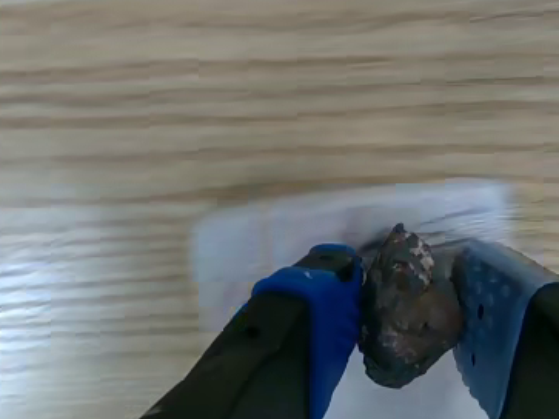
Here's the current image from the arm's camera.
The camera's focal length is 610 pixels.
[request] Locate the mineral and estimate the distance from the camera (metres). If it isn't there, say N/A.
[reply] (401, 291), 0.136 m
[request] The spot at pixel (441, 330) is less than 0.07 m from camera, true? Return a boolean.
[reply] false
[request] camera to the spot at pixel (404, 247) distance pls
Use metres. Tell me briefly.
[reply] The camera is 0.139 m from the spot at pixel (404, 247).
